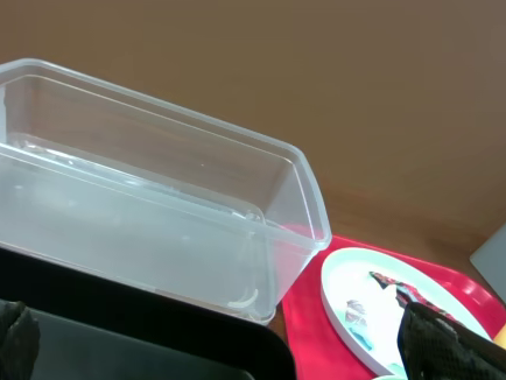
The black tray at (79, 339) closer than 0.1 m to the fingertips? Return a boolean.

false

